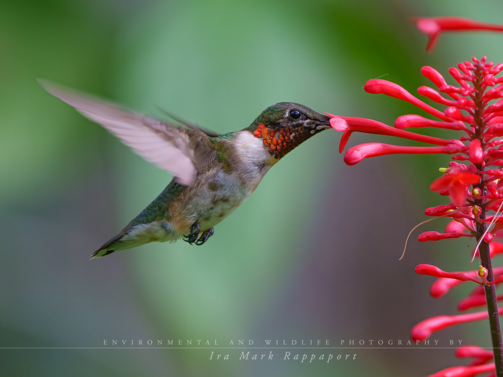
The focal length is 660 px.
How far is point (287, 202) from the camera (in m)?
0.225
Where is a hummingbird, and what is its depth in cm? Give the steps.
Location: (195, 163)
Opposite edges: (47, 91), (328, 127)
Size in pixels = √((328 − 47)² + (127 − 91)²) = 283 px
Physical size ≈ 7.2 cm
Distance = focal length × physical size ÷ size in pixels = 660 × 7.2 ÷ 283 = 16.8 cm
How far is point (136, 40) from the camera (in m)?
0.230
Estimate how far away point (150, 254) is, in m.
0.222
